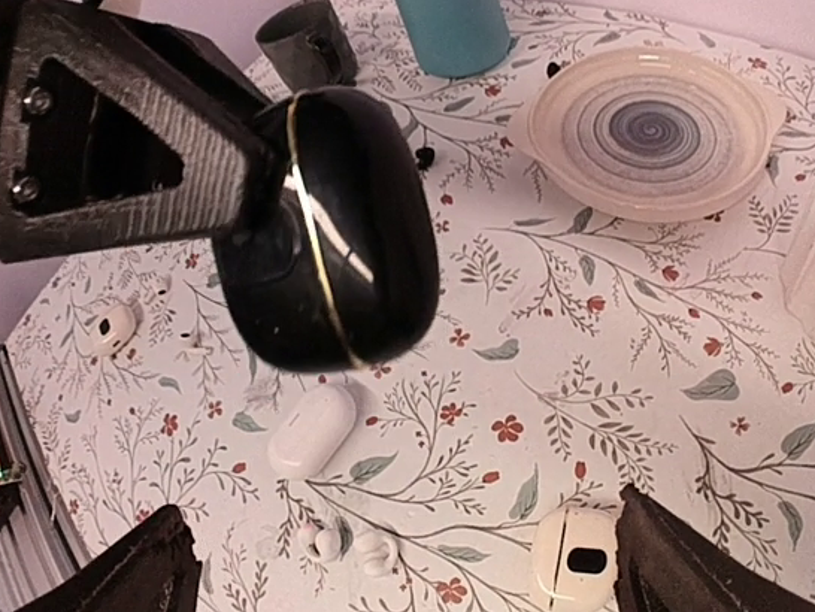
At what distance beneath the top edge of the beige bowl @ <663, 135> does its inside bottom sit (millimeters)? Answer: 17 mm
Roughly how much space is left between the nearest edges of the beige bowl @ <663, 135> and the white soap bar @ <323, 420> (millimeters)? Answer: 190 mm
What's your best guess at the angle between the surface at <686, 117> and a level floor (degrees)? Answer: 1 deg
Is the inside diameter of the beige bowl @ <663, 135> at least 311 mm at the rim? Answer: no
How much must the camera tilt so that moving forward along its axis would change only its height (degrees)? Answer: 36 deg
